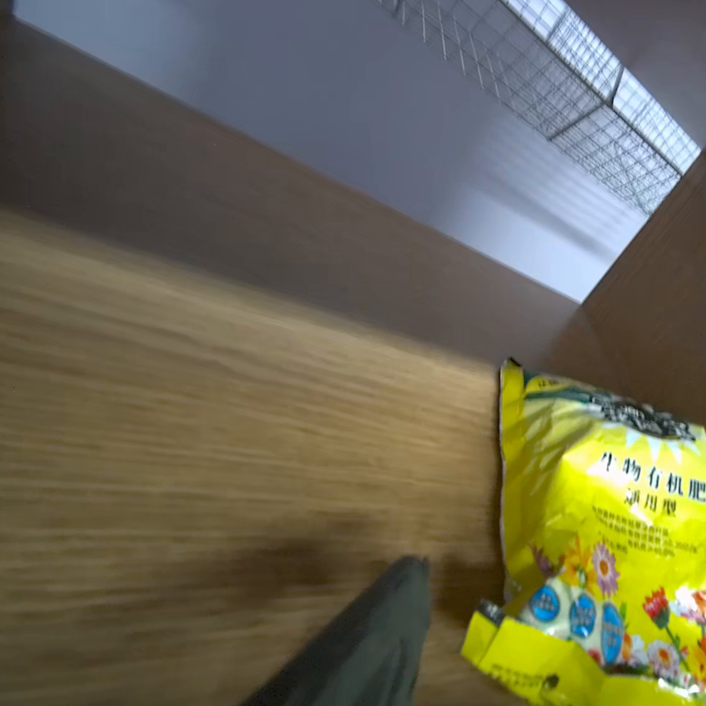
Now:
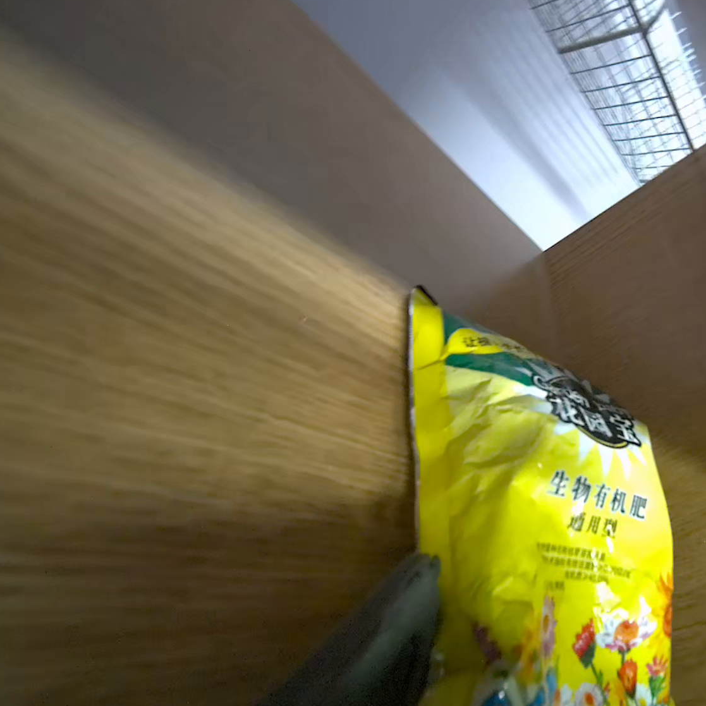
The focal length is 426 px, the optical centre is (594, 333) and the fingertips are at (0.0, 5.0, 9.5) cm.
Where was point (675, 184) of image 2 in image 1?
[675, 208]
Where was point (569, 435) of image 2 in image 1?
[616, 429]
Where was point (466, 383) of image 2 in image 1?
[536, 409]
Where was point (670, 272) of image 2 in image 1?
[688, 286]
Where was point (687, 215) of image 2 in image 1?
[692, 229]
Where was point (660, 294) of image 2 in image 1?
[685, 307]
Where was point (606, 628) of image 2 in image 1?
[679, 598]
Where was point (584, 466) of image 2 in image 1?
[632, 450]
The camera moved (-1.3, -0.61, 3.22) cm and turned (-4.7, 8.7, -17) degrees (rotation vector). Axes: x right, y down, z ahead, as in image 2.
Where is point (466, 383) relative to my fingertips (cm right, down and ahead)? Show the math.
Same point in image 1: (536, 409)
Lens distortion: small, but non-square pixels can throw off triangulation
Depth by eye ≈ 11.6 cm
Right of the camera = (x - centre x) * depth / focal length = (466 - 594) * 11.6 / 426 = -3.5 cm
Down from the camera = (y - centre y) * depth / focal length = (383 - 333) * 11.6 / 426 = 1.4 cm
From the fingertips = (right, down, depth) - fingertips = (-3.5, 1.4, 11.6) - (0.0, 5.0, 9.5) = (-3.5, -3.6, 2.1) cm
If I closed now, would that point be between the fingertips? no
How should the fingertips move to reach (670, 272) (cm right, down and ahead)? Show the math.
Same point in image 1: (688, 286)
Lens distortion: small
Corrected for the turn = (688, 286) rotated by (4.7, -8.7, 17) degrees = (638, 272)
Parallax in x = 638 - 670 = -32 px
Pixels from centre = 638 - 594 = 44 px
Depth = (focal length * move right - pixels from centre * move ahead) / parallax = (426 * (-1.3) - 44 * 3.22) / (-32) = (-553.8 - 141.68) / (-32) = -695.48 / (-32) = 21.7 cm
Right of the camera ≈ 3.9 cm
Down from the camera ≈ -2.9 cm
From the fingertips = (right, down, depth) - fingertips = (3.9, -2.9, 21.7) - (0.0, 5.0, 9.5) = (3.9, -7.9, 12.2) cm
If I closed now, would that point be between the fingertips? no
